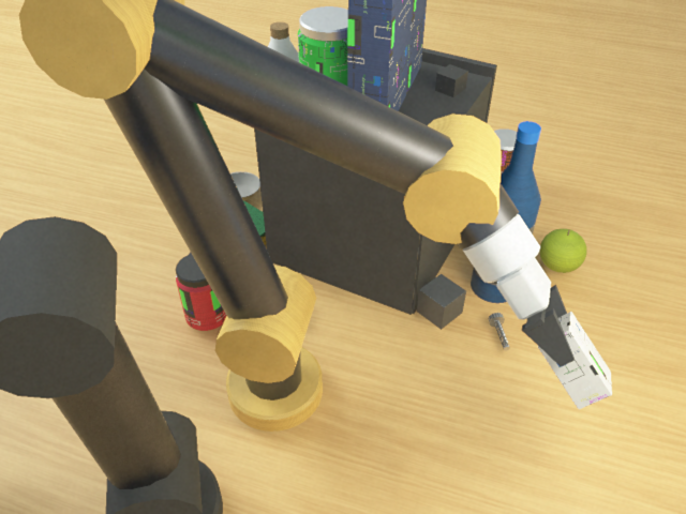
Is the box at (584,368) farther from the camera than the block at (451,80), or is it the other way around?
=> the block
Camera distance of the jar at (197,297) in cm? Round it.
=> 95 centimeters
Depth check: which is nearer the camera, the point at (89,466) or the cube at (441,301)?
=> the point at (89,466)
Less than 100 centimeters from the camera: is that where the point at (327,41) is?
=> yes
Between the box at (584,368) and the cube at (441,301), what's the distance in cm? Round it.
=> 29 centimeters
The point at (407,133) is it farther from camera than the point at (446,322)?
=> no
When you look at this photo, can you tell me which of the two, the point at (169,484) or the point at (311,226), is positioned farther away from the camera that took it?
=> the point at (311,226)
The point at (332,220) closer than 200 centimeters to the lens?
=> yes
